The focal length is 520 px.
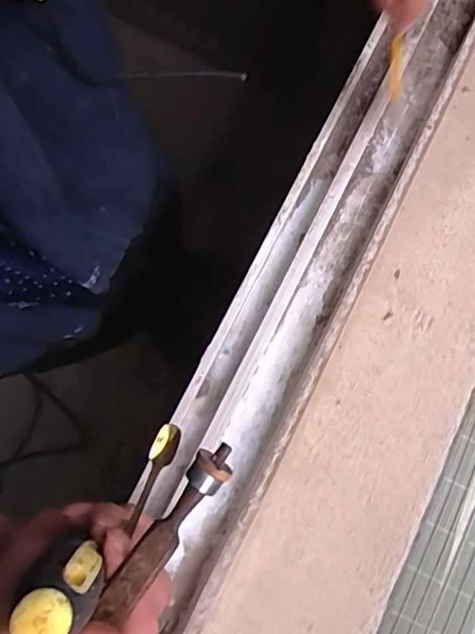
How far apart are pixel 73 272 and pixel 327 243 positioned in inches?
6.97

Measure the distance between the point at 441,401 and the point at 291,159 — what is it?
109.3cm

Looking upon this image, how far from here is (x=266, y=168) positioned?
1393 millimetres

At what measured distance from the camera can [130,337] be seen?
134.5 centimetres

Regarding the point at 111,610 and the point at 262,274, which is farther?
the point at 262,274

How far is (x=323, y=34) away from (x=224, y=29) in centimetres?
25.5

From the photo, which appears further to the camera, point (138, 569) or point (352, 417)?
point (352, 417)

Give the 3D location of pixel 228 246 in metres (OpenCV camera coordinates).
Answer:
(-0.023, -0.194, 1.405)

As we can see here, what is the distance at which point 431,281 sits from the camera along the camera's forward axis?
408 millimetres

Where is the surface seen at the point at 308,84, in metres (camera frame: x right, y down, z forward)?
(0.182, -0.601, 1.277)

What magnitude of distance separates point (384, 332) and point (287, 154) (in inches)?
42.34

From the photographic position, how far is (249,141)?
138.7 centimetres

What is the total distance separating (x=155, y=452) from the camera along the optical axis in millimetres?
315

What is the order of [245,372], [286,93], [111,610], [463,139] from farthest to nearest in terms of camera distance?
1. [286,93]
2. [463,139]
3. [245,372]
4. [111,610]

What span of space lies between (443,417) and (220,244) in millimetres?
1062

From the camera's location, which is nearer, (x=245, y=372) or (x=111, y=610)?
(x=111, y=610)

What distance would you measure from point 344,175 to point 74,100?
0.618ft

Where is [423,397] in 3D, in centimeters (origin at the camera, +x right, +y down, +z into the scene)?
(14.3, 6.0, 40.3)

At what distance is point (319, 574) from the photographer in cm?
39.9

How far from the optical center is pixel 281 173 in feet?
4.56

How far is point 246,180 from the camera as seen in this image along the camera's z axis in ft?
4.61

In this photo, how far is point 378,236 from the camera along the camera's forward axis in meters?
0.36

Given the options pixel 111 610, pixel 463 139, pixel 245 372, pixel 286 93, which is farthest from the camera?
pixel 286 93
